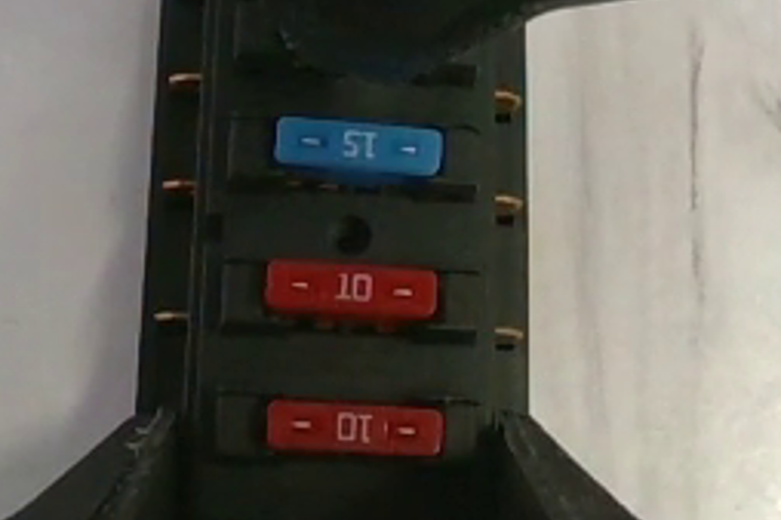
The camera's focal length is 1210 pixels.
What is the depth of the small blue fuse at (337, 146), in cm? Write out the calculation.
Real span ≈ 1.9 cm
Endpoints: (274, 142), (440, 154)
Span in the image = sqrt((440 - 274)^2 + (154 - 142)^2) = 166 px
Distance = focal length * real span / span in the image = 1210 * 1.9 / 166 = 13.8 cm
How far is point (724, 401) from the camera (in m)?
0.173
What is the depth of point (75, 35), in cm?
17.7
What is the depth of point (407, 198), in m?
0.144
